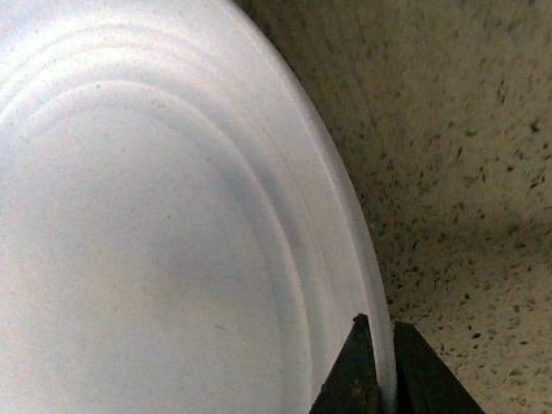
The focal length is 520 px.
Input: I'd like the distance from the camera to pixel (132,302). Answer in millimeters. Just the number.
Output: 147
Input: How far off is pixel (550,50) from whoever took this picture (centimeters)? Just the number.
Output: 15.9
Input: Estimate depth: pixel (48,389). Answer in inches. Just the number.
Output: 6.6
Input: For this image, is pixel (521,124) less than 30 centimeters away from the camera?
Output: yep
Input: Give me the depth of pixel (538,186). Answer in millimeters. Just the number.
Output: 159
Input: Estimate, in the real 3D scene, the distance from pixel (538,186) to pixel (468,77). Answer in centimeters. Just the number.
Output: 4.3
